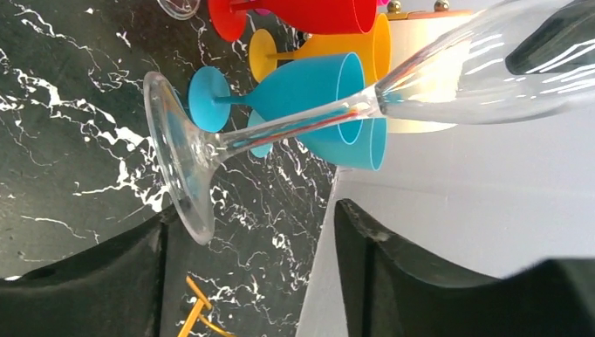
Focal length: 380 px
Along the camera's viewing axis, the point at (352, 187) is 834 millimeters out.
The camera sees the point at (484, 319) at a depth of 66 millimeters.
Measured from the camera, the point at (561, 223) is 676 millimeters away.
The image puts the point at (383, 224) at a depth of 128 millimeters.
